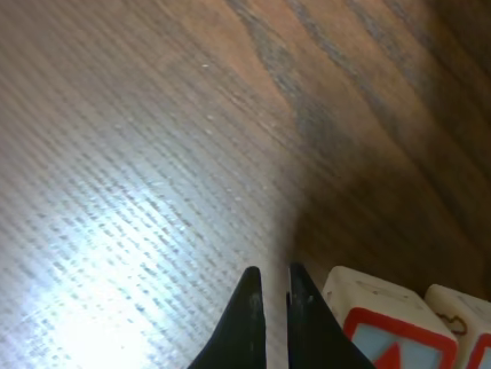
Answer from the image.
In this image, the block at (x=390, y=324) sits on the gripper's right.
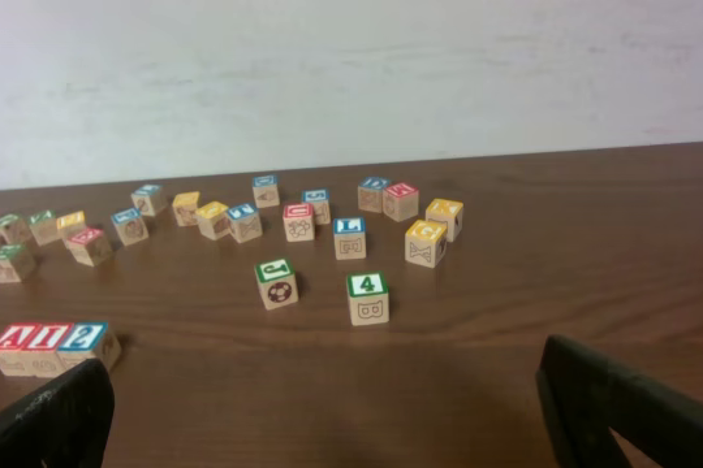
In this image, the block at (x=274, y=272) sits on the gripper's left.
